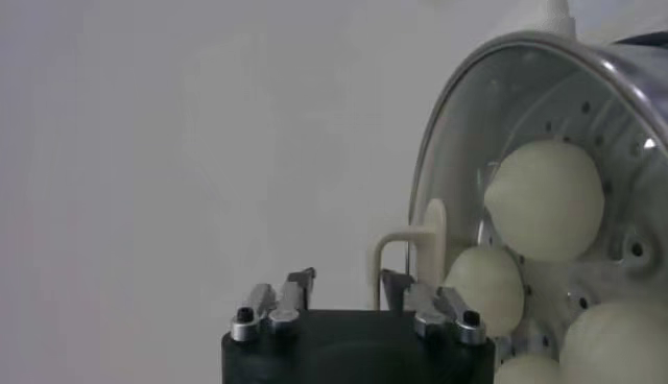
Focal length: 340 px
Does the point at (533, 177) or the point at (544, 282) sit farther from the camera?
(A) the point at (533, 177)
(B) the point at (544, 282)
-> B
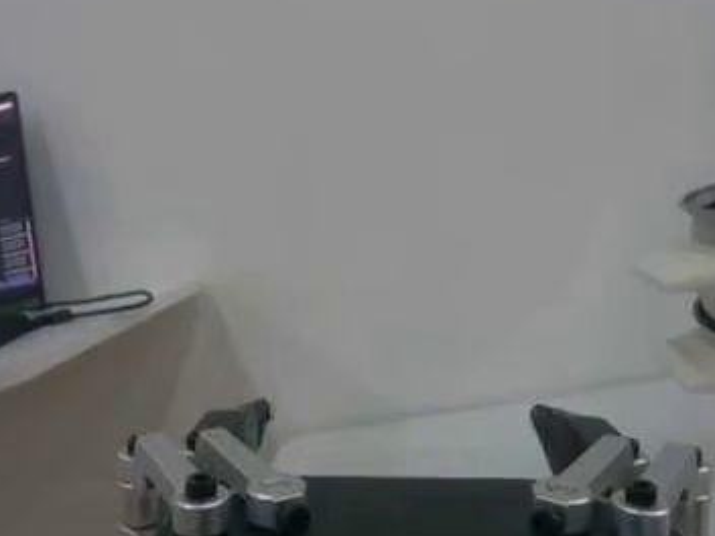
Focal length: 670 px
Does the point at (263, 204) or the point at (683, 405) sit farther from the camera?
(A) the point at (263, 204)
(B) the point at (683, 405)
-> A
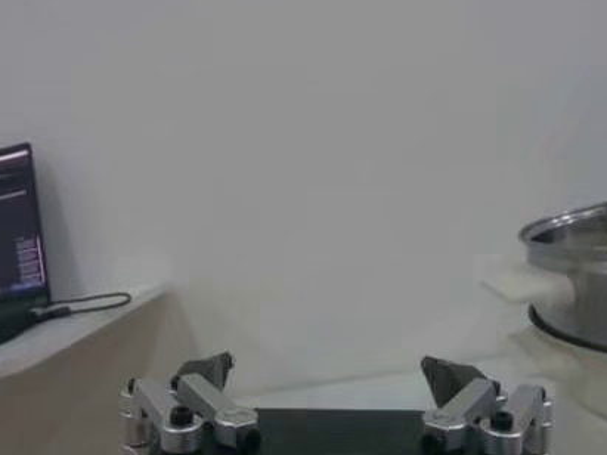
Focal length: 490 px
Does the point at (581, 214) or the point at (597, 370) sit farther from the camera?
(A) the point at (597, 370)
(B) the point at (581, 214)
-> B
